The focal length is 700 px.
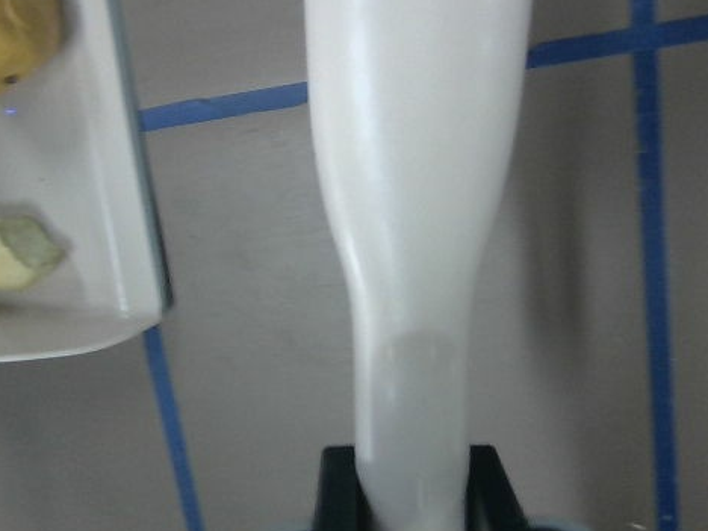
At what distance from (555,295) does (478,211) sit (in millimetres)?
185

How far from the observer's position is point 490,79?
0.125m

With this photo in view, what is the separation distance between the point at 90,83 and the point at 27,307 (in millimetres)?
118

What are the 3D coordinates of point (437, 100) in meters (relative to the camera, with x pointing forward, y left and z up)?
(0.123, -0.015, 0.029)

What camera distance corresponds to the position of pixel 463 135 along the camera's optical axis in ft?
0.414

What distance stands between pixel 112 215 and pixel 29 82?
6.9 cm

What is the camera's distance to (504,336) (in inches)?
12.39

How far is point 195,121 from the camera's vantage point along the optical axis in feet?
1.008

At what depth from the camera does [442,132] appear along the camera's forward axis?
12.5 centimetres

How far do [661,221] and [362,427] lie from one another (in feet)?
0.646

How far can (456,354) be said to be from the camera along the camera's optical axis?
0.461ft

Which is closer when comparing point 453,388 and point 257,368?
point 453,388

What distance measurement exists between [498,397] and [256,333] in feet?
0.385

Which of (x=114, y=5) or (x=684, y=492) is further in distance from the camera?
(x=684, y=492)

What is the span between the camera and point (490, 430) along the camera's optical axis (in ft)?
1.082

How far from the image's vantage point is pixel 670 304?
0.976 ft

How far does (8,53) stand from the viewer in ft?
0.921

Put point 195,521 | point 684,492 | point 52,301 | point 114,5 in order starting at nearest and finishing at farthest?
point 114,5, point 684,492, point 52,301, point 195,521

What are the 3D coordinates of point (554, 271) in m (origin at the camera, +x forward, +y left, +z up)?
(0.302, -0.087, -0.003)

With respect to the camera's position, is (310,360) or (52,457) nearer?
(310,360)

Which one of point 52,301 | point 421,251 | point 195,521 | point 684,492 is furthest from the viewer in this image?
point 195,521

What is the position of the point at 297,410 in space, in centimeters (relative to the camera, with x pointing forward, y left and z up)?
(34.6, 2.8, -7.1)

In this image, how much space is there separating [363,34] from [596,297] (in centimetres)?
21.4
